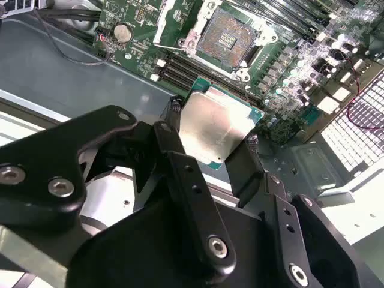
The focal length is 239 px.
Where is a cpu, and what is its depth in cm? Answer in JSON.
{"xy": [219, 119], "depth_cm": 15.1}
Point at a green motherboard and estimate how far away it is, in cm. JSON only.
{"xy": [288, 66], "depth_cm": 29.9}
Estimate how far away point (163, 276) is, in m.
0.059
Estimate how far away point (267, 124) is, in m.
0.342
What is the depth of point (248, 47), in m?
0.285
